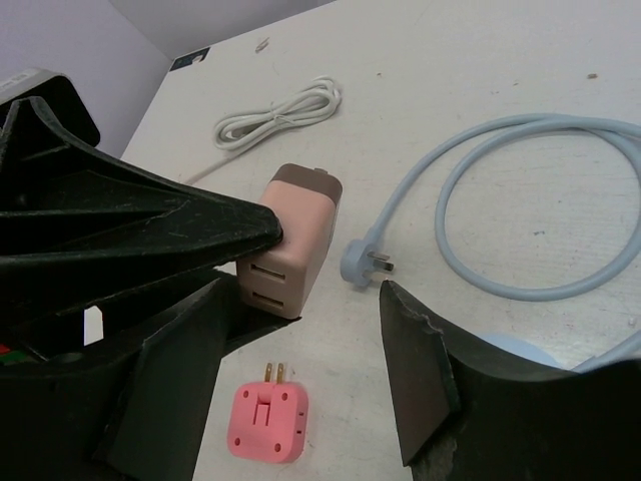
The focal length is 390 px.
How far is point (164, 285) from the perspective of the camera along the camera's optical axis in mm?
165

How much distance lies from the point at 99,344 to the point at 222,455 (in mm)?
289

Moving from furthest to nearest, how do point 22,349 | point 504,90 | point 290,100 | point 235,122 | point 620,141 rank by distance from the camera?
point 235,122 → point 290,100 → point 504,90 → point 620,141 → point 22,349

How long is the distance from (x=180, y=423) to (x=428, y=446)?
0.061 m

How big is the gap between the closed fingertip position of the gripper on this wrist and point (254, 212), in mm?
39

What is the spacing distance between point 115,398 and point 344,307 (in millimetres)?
270

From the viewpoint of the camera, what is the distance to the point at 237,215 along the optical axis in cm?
12.4

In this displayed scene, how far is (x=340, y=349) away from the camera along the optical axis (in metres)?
0.315

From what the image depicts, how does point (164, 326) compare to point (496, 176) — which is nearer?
point (164, 326)

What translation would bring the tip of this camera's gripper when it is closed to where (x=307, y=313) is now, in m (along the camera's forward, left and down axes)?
(0.198, 0.005, 0.042)

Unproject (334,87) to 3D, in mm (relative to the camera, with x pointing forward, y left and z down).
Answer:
(446, -15, -181)

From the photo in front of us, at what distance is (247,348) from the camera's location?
0.365 m

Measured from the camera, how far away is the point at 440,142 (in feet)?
1.164

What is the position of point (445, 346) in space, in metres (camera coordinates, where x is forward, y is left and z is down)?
(0.084, -0.027, 0.022)

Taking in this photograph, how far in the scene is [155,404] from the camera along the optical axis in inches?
3.30

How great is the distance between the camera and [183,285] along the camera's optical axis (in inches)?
6.50

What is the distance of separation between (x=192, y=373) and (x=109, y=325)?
74 millimetres

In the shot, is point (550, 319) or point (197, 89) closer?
point (550, 319)

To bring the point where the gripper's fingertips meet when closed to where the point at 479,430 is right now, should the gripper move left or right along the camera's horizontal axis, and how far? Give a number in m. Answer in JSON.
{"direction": "right", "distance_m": 0.030}

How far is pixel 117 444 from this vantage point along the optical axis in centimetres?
6.8

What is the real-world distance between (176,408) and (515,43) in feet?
1.347

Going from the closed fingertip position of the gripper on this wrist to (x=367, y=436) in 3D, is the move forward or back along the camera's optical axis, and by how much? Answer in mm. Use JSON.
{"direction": "forward", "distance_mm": 125}

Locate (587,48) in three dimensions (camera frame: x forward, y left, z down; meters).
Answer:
(0.319, -0.219, -0.163)

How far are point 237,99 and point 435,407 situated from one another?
1.901ft

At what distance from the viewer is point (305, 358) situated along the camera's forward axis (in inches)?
12.90

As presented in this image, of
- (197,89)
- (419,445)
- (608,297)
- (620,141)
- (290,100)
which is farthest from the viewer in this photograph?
(197,89)

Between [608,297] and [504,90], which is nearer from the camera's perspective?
[608,297]
